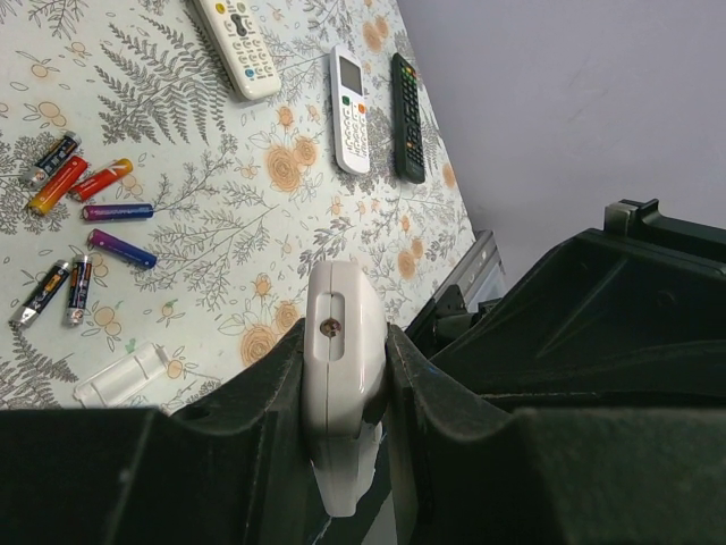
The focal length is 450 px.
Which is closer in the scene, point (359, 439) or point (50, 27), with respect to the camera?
point (359, 439)

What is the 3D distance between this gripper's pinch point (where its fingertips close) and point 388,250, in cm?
40.5

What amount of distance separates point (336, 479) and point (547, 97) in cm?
68.3

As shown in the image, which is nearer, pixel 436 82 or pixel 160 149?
pixel 160 149

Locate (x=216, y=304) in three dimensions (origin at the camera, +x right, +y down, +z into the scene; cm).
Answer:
(-10.8, 2.2, 34.8)

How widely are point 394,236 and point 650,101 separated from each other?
39.8 centimetres

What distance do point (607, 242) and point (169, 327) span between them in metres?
0.277

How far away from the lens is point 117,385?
281 millimetres

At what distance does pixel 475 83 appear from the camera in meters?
0.696

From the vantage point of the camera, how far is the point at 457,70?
27.63 inches

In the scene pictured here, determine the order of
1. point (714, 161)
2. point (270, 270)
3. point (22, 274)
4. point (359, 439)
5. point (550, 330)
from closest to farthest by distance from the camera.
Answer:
point (359, 439)
point (550, 330)
point (22, 274)
point (270, 270)
point (714, 161)

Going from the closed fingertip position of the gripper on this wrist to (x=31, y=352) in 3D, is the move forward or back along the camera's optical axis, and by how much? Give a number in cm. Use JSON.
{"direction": "forward", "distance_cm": 10.0}

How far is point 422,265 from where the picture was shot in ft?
1.998

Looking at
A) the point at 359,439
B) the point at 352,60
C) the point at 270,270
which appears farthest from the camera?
the point at 352,60

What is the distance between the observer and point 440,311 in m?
0.621

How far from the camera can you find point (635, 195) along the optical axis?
65.6cm

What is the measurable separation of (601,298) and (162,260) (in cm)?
27.9

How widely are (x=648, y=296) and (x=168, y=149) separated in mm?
319

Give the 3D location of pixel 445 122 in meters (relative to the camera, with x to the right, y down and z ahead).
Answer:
(0.153, -0.260, 0.747)

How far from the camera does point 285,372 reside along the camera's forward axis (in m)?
0.097

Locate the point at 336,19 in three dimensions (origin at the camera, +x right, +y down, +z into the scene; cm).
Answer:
(-2.1, -30.6, 52.7)

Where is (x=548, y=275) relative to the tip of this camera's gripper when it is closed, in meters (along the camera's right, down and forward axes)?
(0.074, -0.018, 0.016)

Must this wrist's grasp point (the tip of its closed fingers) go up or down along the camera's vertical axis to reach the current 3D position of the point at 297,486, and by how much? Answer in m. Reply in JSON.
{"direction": "down", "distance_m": 0.028}

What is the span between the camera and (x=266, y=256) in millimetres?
395

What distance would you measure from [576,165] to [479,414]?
711mm

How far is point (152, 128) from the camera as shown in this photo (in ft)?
1.065
